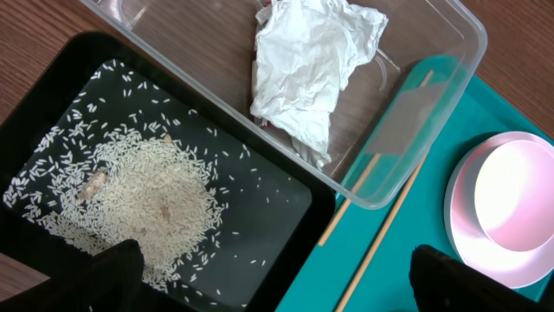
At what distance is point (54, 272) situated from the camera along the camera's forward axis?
229 millimetres

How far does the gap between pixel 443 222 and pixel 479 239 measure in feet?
0.161

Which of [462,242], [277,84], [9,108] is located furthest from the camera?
[462,242]

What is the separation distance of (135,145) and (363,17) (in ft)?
0.843

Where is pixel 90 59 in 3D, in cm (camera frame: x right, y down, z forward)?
(-17.0, -8.7, 24.9)

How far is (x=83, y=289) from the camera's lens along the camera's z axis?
0.067 meters

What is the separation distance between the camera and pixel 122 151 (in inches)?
10.35

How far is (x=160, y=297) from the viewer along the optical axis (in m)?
0.271

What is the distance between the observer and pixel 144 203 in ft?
0.871

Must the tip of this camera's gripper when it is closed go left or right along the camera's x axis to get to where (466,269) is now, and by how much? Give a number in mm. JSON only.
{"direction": "right", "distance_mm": 50}

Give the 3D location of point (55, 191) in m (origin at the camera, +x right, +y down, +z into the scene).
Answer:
(-0.204, 0.032, 0.253)

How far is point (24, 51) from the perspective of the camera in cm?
25.3

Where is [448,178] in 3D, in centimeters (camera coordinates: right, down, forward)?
(20.3, 2.7, 33.5)

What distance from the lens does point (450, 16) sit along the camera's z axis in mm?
233

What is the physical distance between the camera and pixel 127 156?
26.3 cm

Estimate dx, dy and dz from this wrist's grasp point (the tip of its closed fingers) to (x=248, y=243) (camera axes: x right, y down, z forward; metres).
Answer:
(-0.031, 0.056, 0.192)

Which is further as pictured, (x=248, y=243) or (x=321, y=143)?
(x=248, y=243)

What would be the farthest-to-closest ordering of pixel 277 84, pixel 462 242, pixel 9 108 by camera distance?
pixel 462 242 → pixel 9 108 → pixel 277 84

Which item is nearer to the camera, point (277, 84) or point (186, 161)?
point (277, 84)

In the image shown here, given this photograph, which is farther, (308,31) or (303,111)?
(308,31)

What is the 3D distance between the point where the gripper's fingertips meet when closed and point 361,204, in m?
0.130

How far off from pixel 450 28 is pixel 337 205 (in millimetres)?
196

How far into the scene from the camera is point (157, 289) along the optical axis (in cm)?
27.1

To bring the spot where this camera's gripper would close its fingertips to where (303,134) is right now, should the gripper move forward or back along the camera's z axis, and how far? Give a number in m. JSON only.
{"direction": "forward", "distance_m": 0.138}

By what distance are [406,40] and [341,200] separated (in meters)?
0.181

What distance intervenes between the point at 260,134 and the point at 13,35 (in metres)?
0.251

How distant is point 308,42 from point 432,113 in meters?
0.123
